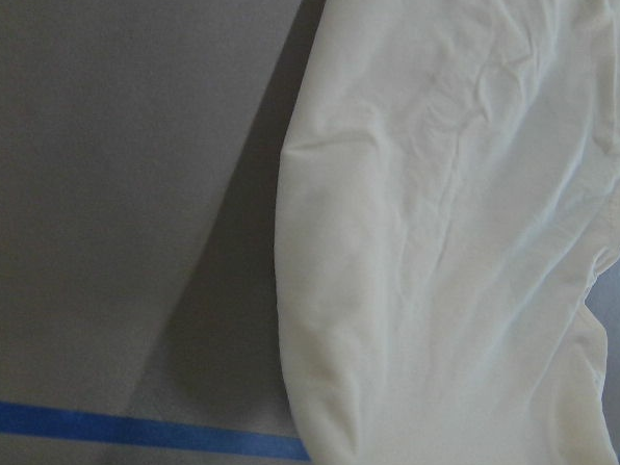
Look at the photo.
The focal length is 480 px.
**Quick one: depth of the spot at pixel (x=56, y=119) in millimeters? Roughly is fine.**
143 mm

**Tell me the distance from the camera to the spot at pixel (x=75, y=74). (in millimeters) Roughly is fine.**
144 mm

**What's the depth of the spot at pixel (x=57, y=216) in this frame in millimeters? Roughly is fine.**
148 mm

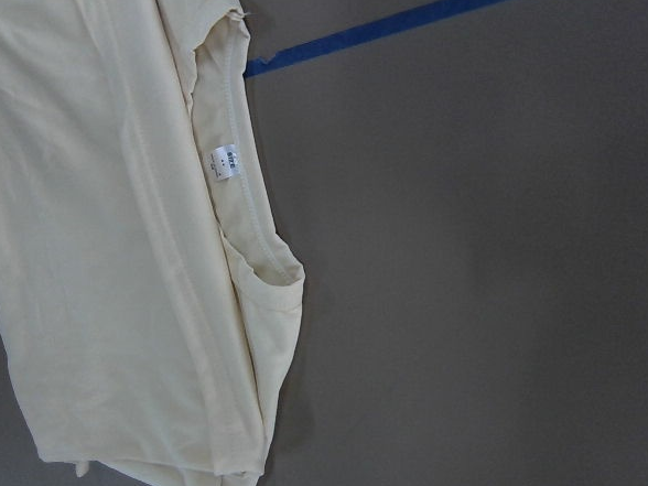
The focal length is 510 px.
**Quick one: depth of the spot at pixel (x=13, y=332) in millimeters? Roughly is fine.**
450 mm

**Tell me the distance from the camera to the spot at pixel (x=0, y=90). (in millimeters) Roughly is fine.**
425 mm

**What's the depth of the spot at pixel (x=323, y=365) in this frame in millimeters? Roughly is fine.**
323 mm

